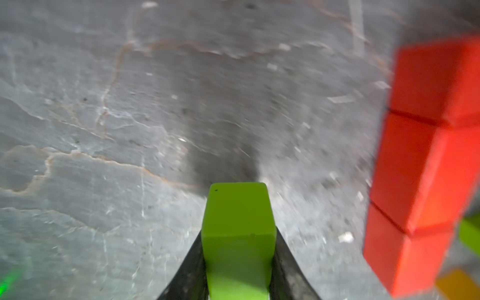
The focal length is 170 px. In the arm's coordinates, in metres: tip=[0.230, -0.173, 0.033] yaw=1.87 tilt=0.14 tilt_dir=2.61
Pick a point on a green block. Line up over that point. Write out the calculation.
Green block: at (239, 229)
Spot straight below the gripper: (239, 240)
Gap right in the picture ≈ -0.001 m
Gap up in the picture ≈ 0.023 m
Picture right, in the arm's axes = (cos(yaw), sin(yaw)) = (cos(1.87), sin(1.87)) = (-0.295, 0.956)
Picture up, in the arm's axes = (-sin(yaw), cos(yaw)) = (-0.956, -0.295)
Move = gap right × picture right + gap up × picture up = -0.001 × (-0.295, 0.956) + 0.023 × (-0.956, -0.295) = (-0.022, -0.008) m
Goal = tip + move = (0.230, -0.173) + (-0.022, -0.008) = (0.208, -0.181) m
Length of the move = √((-0.022)² + (-0.008)²) = 0.023 m
Lined up already (within 0.02 m)? 0.023 ≥ 0.02, so no
